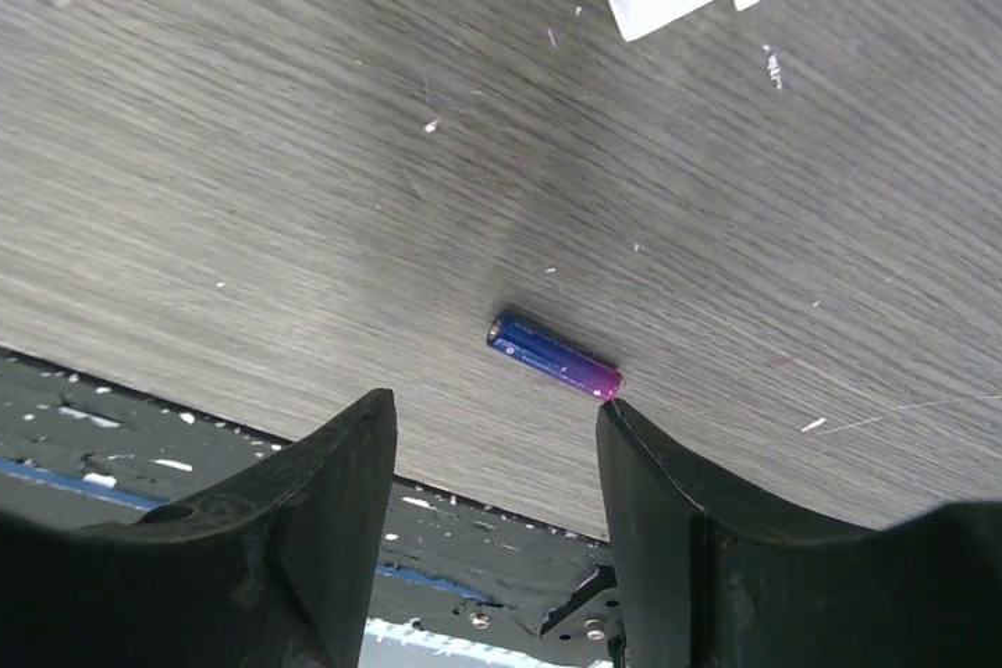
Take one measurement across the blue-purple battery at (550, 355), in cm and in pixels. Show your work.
Actual span ≈ 4.4 cm
Edges: (491, 325), (618, 389)
Span in pixels = sqrt((618 - 491)^2 + (389 - 325)^2) = 142 px
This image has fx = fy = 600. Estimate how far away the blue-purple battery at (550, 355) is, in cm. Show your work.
Depth = focal length * actual span / span in pixels = 600 * 4.4 / 142 = 18.6 cm
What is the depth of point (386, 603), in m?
0.285
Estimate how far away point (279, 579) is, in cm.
7.1
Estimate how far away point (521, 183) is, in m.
0.148
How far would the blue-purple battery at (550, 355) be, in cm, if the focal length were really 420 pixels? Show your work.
Depth = focal length * actual span / span in pixels = 420 * 4.4 / 142 = 13.0 cm
